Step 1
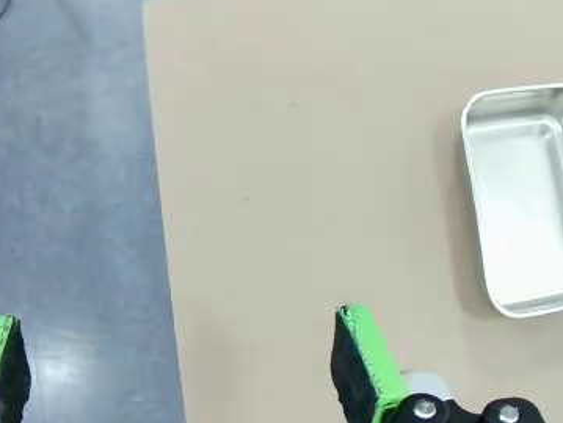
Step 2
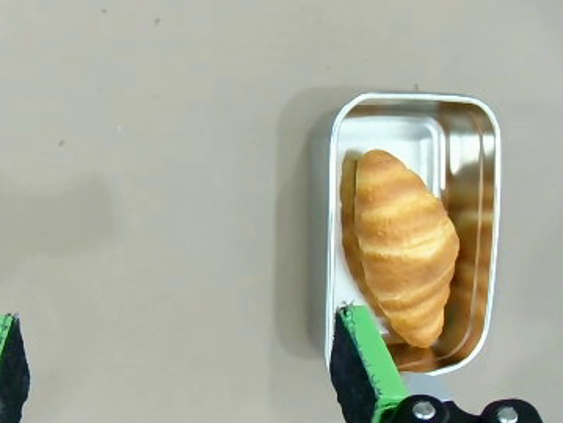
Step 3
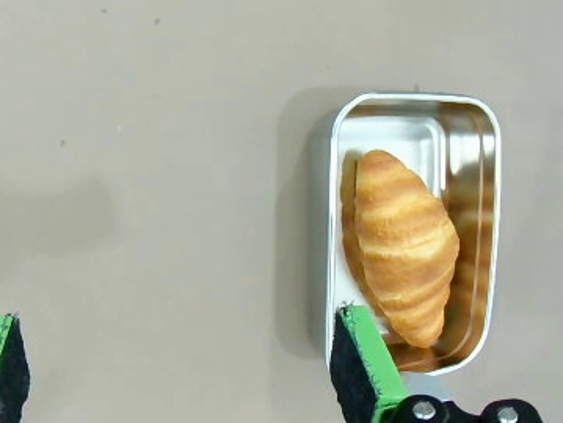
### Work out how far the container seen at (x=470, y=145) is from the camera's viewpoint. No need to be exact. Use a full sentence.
Relative to the camera, the container seen at (x=470, y=145) sits at a depth of 39 cm.

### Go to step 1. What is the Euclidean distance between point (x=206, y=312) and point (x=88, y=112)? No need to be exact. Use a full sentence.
The distance of point (x=206, y=312) from point (x=88, y=112) is about 111 cm.

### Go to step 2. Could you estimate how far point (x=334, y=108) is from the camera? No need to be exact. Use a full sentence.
Point (x=334, y=108) appears at a camera distance of 38 cm.

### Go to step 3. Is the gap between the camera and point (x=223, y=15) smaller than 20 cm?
no

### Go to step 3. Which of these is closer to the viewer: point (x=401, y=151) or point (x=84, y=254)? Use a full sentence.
Measured from the camera, the closer of point (x=401, y=151) and point (x=84, y=254) is point (x=84, y=254).

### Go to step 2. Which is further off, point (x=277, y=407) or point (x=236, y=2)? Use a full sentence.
Of point (x=277, y=407) and point (x=236, y=2), the one farther from the camera is point (x=277, y=407).

